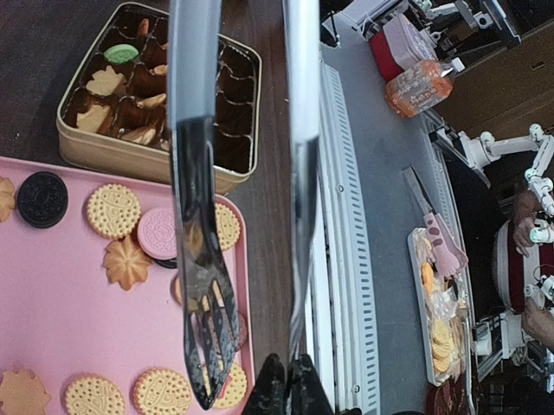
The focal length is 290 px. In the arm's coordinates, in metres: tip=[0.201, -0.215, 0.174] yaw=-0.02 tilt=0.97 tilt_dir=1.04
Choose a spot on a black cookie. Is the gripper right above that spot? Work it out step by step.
Black cookie: at (43, 194)
Where the gripper would land: (172, 338)
Offset right in the picture ≈ -0.130 m
Offset up in the picture ≈ 0.095 m
Picture right, in the arm's axes = (cos(yaw), sin(yaw)) = (cos(-0.02), sin(-0.02)) = (1.000, -0.020)
Picture up, in the arm's axes = (-sin(yaw), cos(yaw)) = (0.020, 1.000)
Move = offset right × picture right + offset up × picture up = -0.130 × (1.000, -0.020) + 0.095 × (0.020, 1.000) = (-0.128, 0.098) m
Goal = tip + move = (0.201, -0.215) + (-0.128, 0.098) = (0.073, -0.117) m
Distance to move = √((-0.128)² + 0.098²) = 0.161 m
Lined up (within 0.02 m)? 0.161 ≥ 0.02, so no
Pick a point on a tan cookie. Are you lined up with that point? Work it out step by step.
Tan cookie: at (91, 395)
Where the gripper would land: (172, 338)
Offset right in the picture ≈ -0.068 m
Offset up in the picture ≈ -0.053 m
Picture right, in the arm's axes = (cos(yaw), sin(yaw)) = (cos(-0.02), sin(-0.02)) = (1.000, -0.020)
Picture up, in the arm's axes = (-sin(yaw), cos(yaw)) = (0.020, 1.000)
Move = offset right × picture right + offset up × picture up = -0.068 × (1.000, -0.020) + (-0.053) × (0.020, 1.000) = (-0.069, -0.052) m
Goal = tip + move = (0.201, -0.215) + (-0.069, -0.052) = (0.132, -0.267) m
Distance to move = √((-0.069)² + (-0.052)²) = 0.086 m
Lined up (within 0.02 m)? 0.086 ≥ 0.02, so no
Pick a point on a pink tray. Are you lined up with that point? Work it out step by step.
Pink tray: at (70, 324)
Where the gripper would land: (172, 338)
Offset right in the picture ≈ -0.088 m
Offset up in the picture ≈ -0.001 m
Picture right, in the arm's axes = (cos(yaw), sin(yaw)) = (cos(-0.02), sin(-0.02)) = (1.000, -0.020)
Picture up, in the arm's axes = (-sin(yaw), cos(yaw)) = (0.020, 1.000)
Move = offset right × picture right + offset up × picture up = -0.088 × (1.000, -0.020) + (-0.001) × (0.020, 1.000) = (-0.088, 0.001) m
Goal = tip + move = (0.201, -0.215) + (-0.088, 0.001) = (0.113, -0.214) m
Distance to move = √((-0.088)² + 0.001²) = 0.088 m
Lined up (within 0.02 m)? 0.088 ≥ 0.02, so no
